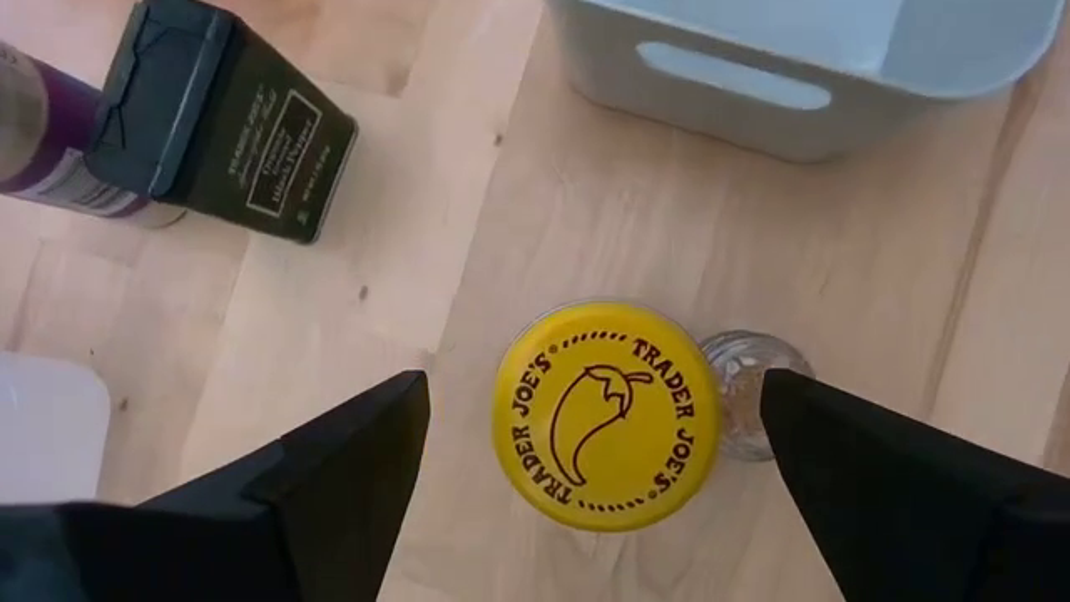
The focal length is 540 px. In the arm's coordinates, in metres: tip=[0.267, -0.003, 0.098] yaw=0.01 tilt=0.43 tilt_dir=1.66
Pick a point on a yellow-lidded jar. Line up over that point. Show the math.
Yellow-lidded jar: at (606, 412)
Where the gripper would land: (589, 400)
Error right in the picture: about 0.004 m
Error up in the picture: about -0.003 m
Picture right, in the arm's axes = (cos(yaw), sin(yaw)) = (cos(0.01), sin(0.01)) = (1.000, 0.010)
Picture up, in the arm's axes = (-sin(yaw), cos(yaw)) = (-0.010, 1.000)
Move = error right * picture right + error up * picture up = 0.004 * (1.000, 0.010) + (-0.003) * (-0.010, 1.000) = (0.004, -0.003) m
Goal = tip + move = (0.267, -0.003) + (0.004, -0.003) = (0.271, -0.006) m
Distance to move = sqrt(0.004^2 + (-0.003)^2) = 0.005 m
Already lined up (within 0.02 m)? 0.005 < 0.02, so yes
